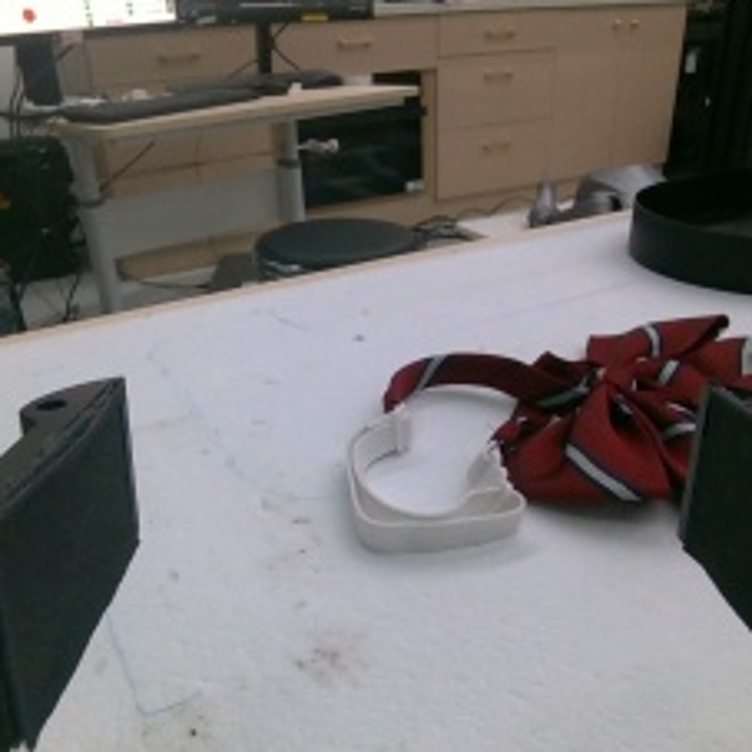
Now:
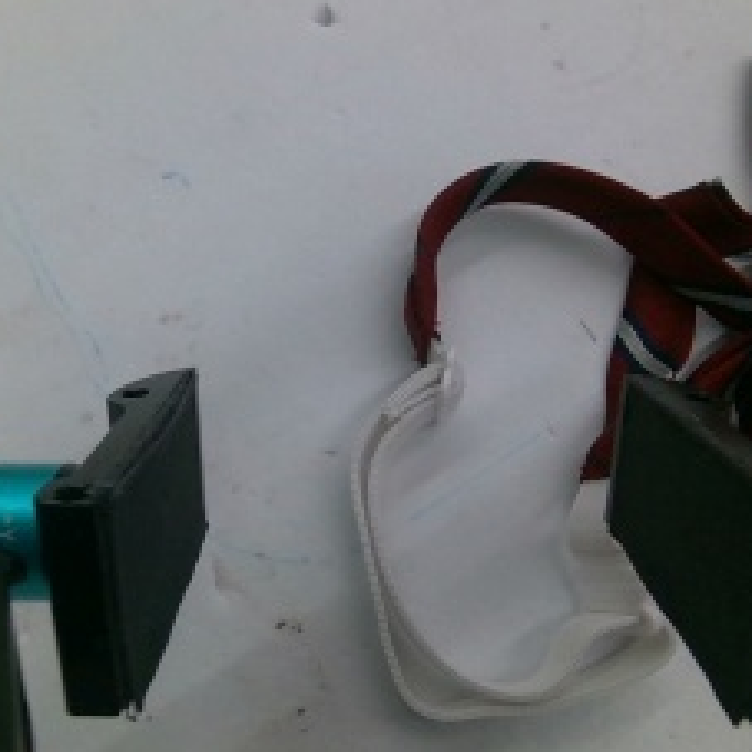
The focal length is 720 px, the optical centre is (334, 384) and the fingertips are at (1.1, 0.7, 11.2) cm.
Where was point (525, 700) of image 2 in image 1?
[432, 517]
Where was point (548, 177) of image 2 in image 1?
[461, 362]
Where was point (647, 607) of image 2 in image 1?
[507, 485]
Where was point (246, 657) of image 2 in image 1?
[274, 531]
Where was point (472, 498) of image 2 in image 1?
[417, 476]
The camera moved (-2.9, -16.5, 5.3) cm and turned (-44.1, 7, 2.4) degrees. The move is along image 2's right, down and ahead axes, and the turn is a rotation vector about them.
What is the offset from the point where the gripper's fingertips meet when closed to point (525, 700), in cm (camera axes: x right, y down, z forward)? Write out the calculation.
Match in image 1: (432, 517)
Lens distortion: small
Corrected for the turn = (432, 517) rotated by (44.1, -7, -2.4) degrees = (341, -97)
Shift in y = -97 − 700 = -797 px
Pixels from centre = -97 − 384 = -481 px
Depth = (focal length × move down − pixels from centre × move ahead) ÷ shift = (720 × (-16.5) − (-481) × 5.3) ÷ (-797) = (-11880 − (-2549.3)) ÷ (-797) = -9330.7 ÷ (-797) = 11.7 cm
Right of the camera = (x − centre x) × depth ÷ focal length = (525 − 334) × 11.7 ÷ 720 = 3.1 cm
Down from the camera = (y − centre y) × depth ÷ focal length = (700 − 384) × 11.7 ÷ 720 = 5.1 cm
From the fingertips = (right, down, depth) − fingertips = (3.1, 5.1, 11.7) − (1.1, 0.7, 11.2) = (2.0, 4.4, 0.5) cm
Between the fingers? no
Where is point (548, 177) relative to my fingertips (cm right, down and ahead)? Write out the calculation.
Match in image 1: (461, 362)
Lens distortion: small
Corrected for the turn = (461, 362) rotated by (44.1, -7, -2.4) degrees = (385, -357)
Shift in y = -357 − 177 = -534 px
Pixels from centre = -357 − 384 = -741 px
Depth = (focal length × move down − pixels from centre × move ahead) ÷ shift = (720 × (-16.5) − (-741) × 5.3) ÷ (-534) = (-11880 − (-3927.3)) ÷ (-534) = -7952.7 ÷ (-534) = 14.9 cm
Right of the camera = (x − centre x) × depth ÷ focal length = (548 − 334) × 14.9 ÷ 720 = 4.4 cm
Down from the camera = (y − centre y) × depth ÷ focal length = (177 − 384) × 14.9 ÷ 720 = -4.3 cm
From the fingertips = (right, down, depth) − fingertips = (4.4, -4.3, 14.9) − (1.1, 0.7, 11.2) = (3.3, -5.0, 3.7) cm
Between the fingers? no
